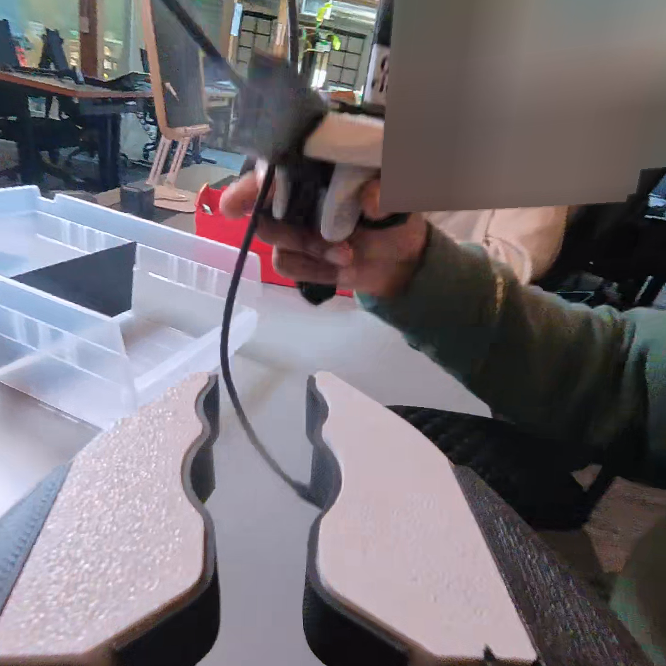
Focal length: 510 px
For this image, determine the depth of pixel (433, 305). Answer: 37.3 cm
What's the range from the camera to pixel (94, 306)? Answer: 48.8 cm
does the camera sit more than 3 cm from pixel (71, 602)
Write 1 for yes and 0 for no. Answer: 1
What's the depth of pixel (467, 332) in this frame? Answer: 38.7 cm
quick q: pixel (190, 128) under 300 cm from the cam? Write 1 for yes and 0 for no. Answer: 1
